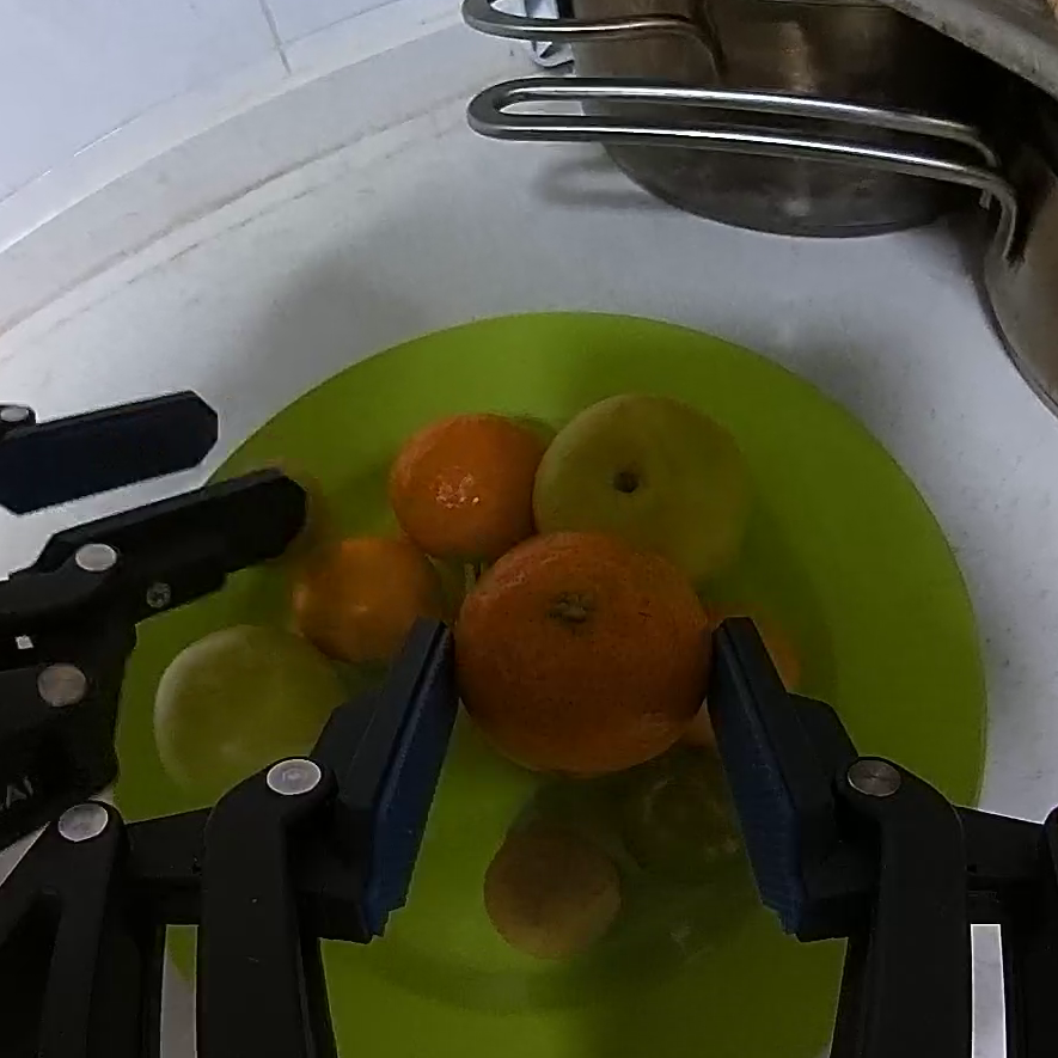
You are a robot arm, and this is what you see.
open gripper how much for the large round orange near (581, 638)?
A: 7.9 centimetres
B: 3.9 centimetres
B

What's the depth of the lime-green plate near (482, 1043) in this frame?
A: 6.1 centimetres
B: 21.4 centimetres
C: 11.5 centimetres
C

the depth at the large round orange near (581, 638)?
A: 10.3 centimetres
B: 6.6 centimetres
A

